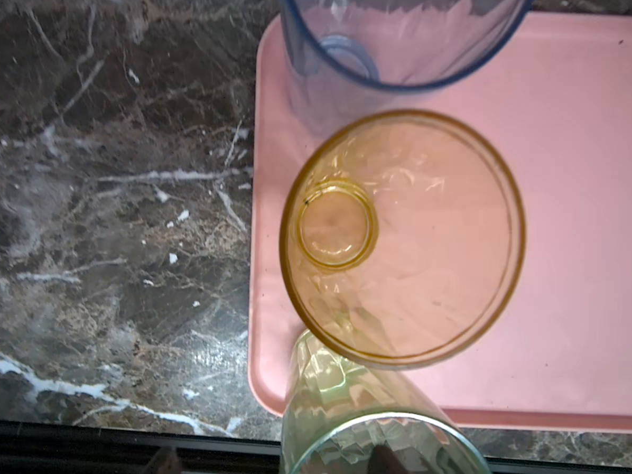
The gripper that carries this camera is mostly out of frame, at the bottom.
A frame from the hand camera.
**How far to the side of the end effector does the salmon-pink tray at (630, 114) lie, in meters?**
0.257 meters right.

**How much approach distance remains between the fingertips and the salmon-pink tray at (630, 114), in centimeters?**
20.1 centimeters.

